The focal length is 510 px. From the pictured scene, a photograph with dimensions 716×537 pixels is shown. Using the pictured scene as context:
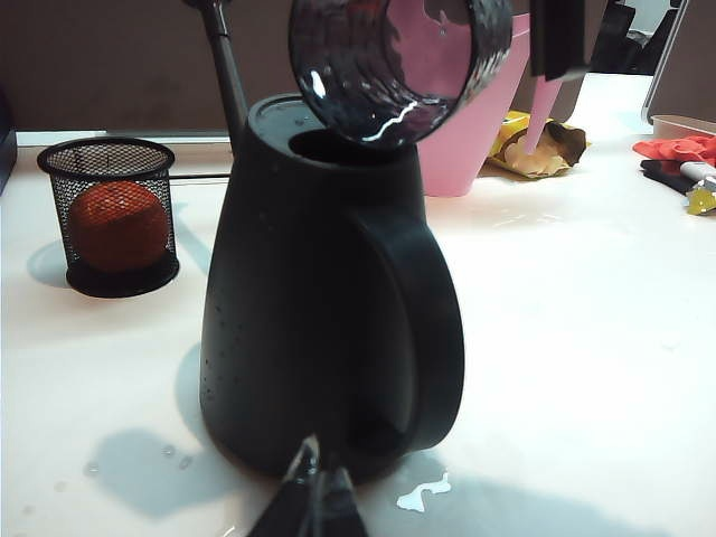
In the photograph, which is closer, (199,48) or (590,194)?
(199,48)

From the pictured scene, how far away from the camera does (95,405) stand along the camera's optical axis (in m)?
0.296

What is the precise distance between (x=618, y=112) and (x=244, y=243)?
1.244 metres

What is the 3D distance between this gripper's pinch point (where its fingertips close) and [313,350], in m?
0.132

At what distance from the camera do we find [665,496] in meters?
0.283

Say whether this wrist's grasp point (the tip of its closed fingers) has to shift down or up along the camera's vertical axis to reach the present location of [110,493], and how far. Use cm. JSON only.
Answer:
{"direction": "down", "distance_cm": 7.2}

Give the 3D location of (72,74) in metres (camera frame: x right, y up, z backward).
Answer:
(-0.358, 0.237, -0.618)

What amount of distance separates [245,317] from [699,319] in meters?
0.409

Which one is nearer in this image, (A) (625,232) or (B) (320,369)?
(B) (320,369)

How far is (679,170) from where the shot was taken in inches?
31.52

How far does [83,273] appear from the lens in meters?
0.388

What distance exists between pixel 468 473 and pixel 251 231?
178 mm

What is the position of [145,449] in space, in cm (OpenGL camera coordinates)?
(-11.9, -9.6, -27.4)

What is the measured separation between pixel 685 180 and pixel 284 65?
0.610 m

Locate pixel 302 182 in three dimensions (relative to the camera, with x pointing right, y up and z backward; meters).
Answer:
(-0.026, 0.035, -0.206)

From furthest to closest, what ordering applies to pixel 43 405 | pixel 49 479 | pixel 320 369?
pixel 43 405 → pixel 49 479 → pixel 320 369

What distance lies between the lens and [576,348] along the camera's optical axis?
393mm

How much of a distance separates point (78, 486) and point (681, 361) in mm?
409

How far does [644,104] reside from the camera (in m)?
1.047

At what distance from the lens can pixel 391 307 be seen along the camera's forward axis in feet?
0.730

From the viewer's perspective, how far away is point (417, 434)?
19.5 centimetres

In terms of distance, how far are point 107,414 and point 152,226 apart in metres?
0.153

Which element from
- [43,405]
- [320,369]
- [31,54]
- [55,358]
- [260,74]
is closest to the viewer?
[320,369]

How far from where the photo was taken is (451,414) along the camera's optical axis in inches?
7.80

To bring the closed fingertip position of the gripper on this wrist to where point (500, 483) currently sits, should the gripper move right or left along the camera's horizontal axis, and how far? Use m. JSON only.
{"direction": "right", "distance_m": 0.082}

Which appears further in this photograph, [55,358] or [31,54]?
[31,54]

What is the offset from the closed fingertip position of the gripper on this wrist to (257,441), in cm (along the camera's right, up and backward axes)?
(-4.5, -4.8, -15.9)
